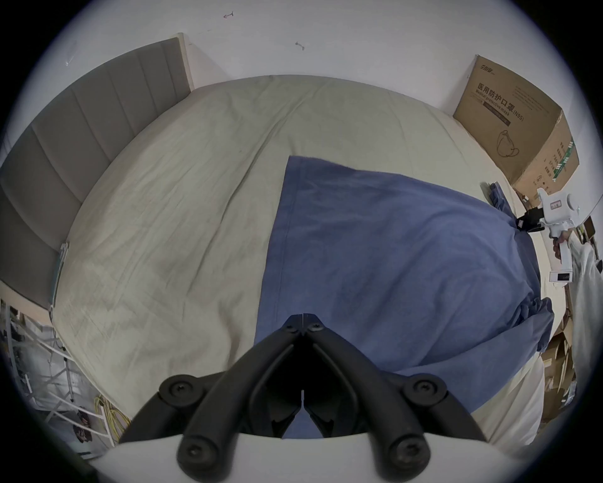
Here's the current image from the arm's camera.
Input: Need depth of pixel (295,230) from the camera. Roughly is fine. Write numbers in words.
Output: eight inches
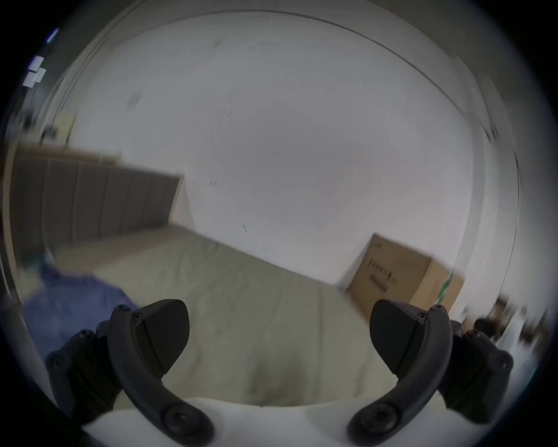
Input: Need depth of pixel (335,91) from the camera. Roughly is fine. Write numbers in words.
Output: thirty-nine inches
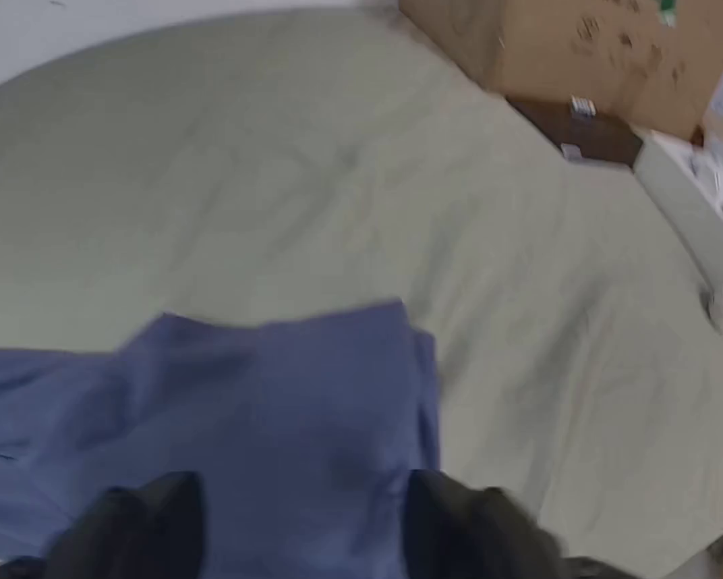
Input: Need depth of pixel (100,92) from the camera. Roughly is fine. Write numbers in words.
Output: twenty inches
